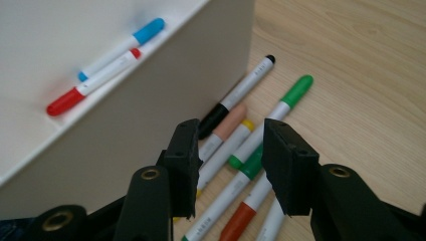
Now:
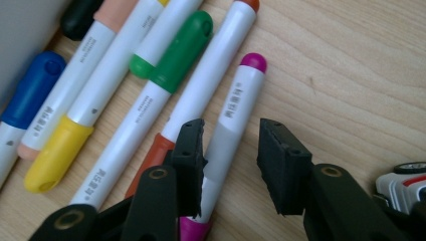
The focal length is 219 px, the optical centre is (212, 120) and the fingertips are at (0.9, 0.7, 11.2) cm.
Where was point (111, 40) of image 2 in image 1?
[220, 144]
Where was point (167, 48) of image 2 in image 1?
[252, 155]
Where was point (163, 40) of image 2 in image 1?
[249, 150]
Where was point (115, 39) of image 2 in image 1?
[222, 144]
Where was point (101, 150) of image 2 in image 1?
[206, 206]
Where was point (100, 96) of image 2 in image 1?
[210, 175]
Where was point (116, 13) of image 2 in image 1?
[225, 130]
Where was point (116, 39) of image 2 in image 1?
[223, 145]
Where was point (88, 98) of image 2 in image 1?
[205, 176]
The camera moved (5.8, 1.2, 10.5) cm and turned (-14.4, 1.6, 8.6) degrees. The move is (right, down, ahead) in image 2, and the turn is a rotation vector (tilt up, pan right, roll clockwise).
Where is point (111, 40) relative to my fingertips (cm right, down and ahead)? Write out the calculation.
Same point in image 1: (220, 144)
Lens distortion: small
Without the rotation = (220, 144) rotated by (14.4, -1.6, -8.6) degrees = (213, 88)
Parallax in x = 213 − 111 = 102 px
Pixels from centre = 213 − 212 = 1 px
Depth = (focal length × move right − pixels from centre × move ahead) ÷ parallax = (219 × 5.8 − 1 × 10.5) ÷ 102 = (1270.2 − 10.5) ÷ 102 = 1259.7 ÷ 102 = 12.3 cm
Right of the camera = (x − centre x) × depth ÷ focal length = (111 − 212) × 12.3 ÷ 219 = -5.7 cm
Down from the camera = (y − centre y) × depth ÷ focal length = (40 − 120) × 12.3 ÷ 219 = -4.5 cm
Offset = (right, down, depth) − fingertips = (-5.7, -4.5, 12.3) − (0.9, 0.7, 11.2) = (-6.6, -5.2, 1.1) cm
Would closing now pinch that exact spot? no
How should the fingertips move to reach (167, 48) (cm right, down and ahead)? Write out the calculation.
Same point in image 1: (252, 155)
Lens distortion: small
Without the rotation = (252, 155) rotated by (14.4, -1.6, -8.6) degrees = (246, 94)
Parallax in x = 246 − 167 = 79 px
Pixels from centre = 246 − 212 = 34 px
Depth = (focal length × move right − pixels from centre × move ahead) ÷ parallax = (219 × 5.8 − 34 × 10.5) ÷ 79 = (1270.2 − 357) ÷ 79 = 913.2 ÷ 79 = 11.6 cm
Right of the camera = (x − centre x) × depth ÷ focal length = (167 − 212) × 11.6 ÷ 219 = -2.4 cm
Down from the camera = (y − centre y) × depth ÷ focal length = (48 − 120) × 11.6 ÷ 219 = -3.8 cm
Offset = (right, down, depth) − fingertips = (-2.4, -3.8, 11.6) − (0.9, 0.7, 11.2) = (-3.3, -4.5, 0.4) cm
Would closing now pinch that exact spot? no
